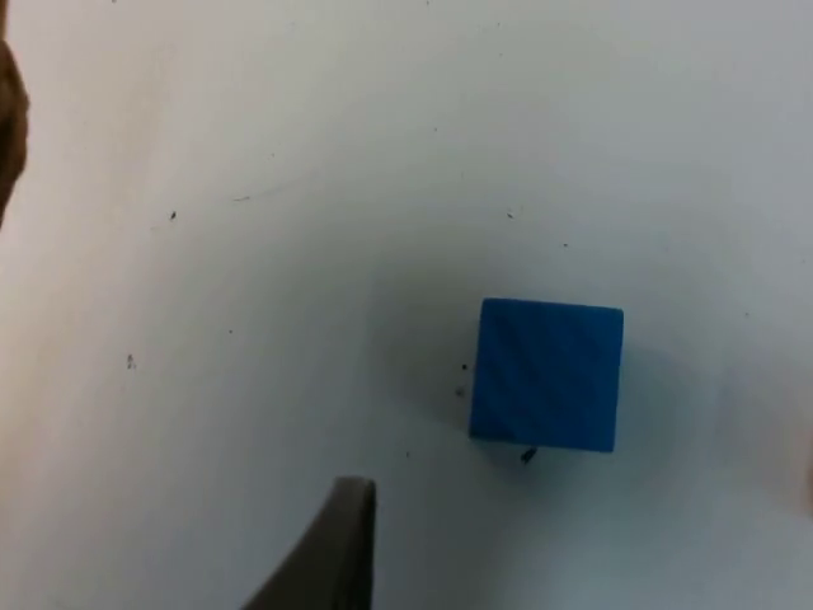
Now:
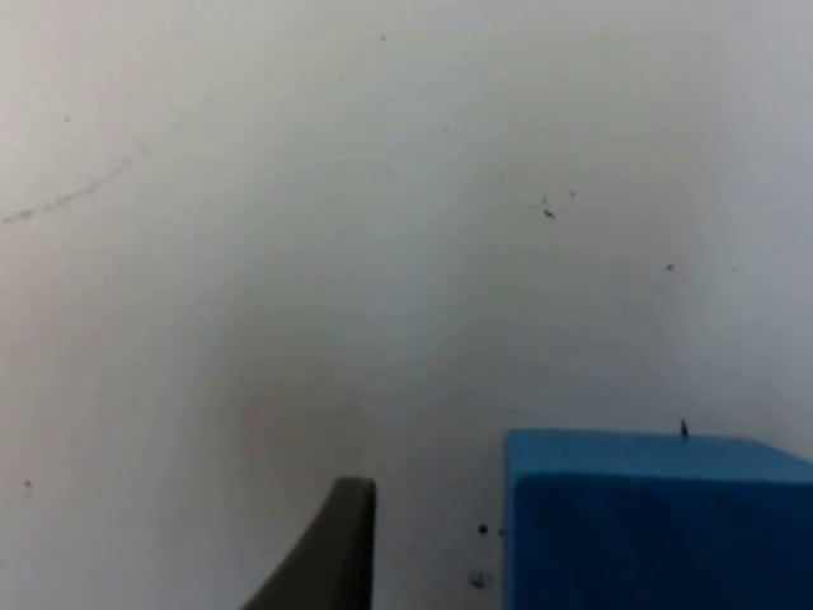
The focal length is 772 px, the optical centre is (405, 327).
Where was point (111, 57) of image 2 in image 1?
[298, 123]
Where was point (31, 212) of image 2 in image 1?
[248, 198]
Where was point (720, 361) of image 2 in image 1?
[593, 295]
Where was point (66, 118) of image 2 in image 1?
[271, 152]
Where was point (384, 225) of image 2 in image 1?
[431, 217]
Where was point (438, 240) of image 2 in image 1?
[458, 226]
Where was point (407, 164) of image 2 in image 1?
[445, 188]
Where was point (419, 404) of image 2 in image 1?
[442, 308]
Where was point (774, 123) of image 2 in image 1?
[626, 182]
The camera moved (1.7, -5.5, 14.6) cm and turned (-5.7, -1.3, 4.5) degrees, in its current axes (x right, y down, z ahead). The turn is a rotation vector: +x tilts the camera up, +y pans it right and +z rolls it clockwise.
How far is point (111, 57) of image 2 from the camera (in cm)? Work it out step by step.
In image 1: (298, 123)
Lens distortion: small
Corrected for the turn = (298, 123) rotated by (5.7, 1.3, -4.5) degrees = (294, 48)
Parallax in x = 294 − 111 = 183 px
Pixels from centre = 294 − 405 = -111 px
Depth = (focal length × move right − pixels from centre × move ahead) ÷ parallax = (772 × 1.7 − (-111) × 14.6) ÷ 183 = (1312.4 − (-1620.6)) ÷ 183 = 2933 ÷ 183 = 16.0 cm
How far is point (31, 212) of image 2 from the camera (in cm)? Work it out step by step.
In image 1: (248, 198)
Lens distortion: small
Corrected for the turn = (248, 198) rotated by (5.7, 1.3, -4.5) degrees = (250, 131)
Parallax in x = 250 − 31 = 219 px
Pixels from centre = 250 − 405 = -155 px
Depth = (focal length × move right − pixels from centre × move ahead) ÷ parallax = (772 × 1.7 − (-155) × 14.6) ÷ 219 = (1312.4 − (-2263)) ÷ 219 = 3575.4 ÷ 219 = 16.3 cm
